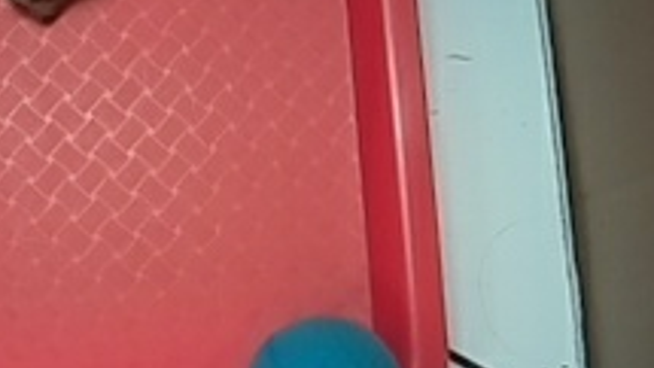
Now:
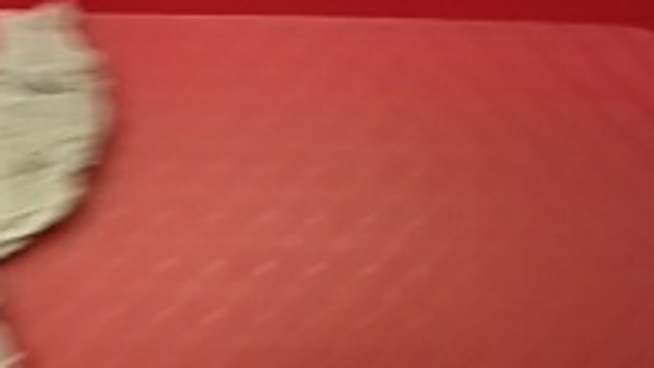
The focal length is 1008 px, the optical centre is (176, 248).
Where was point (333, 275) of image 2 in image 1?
out of view
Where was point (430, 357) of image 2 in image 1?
out of view
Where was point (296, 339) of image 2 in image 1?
out of view
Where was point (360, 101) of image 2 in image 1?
out of view
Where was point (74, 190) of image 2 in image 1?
out of view
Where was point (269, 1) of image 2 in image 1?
out of view
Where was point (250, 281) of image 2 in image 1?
out of view
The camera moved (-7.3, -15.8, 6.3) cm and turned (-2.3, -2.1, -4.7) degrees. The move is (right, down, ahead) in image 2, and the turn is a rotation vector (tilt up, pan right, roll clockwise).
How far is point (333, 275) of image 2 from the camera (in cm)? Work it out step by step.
In image 1: out of view, so can't triangulate
Depth by eye ≈ 24.0 cm
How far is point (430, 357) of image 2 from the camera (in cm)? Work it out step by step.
In image 1: out of view, so can't triangulate
Depth by eye ≈ 23.7 cm
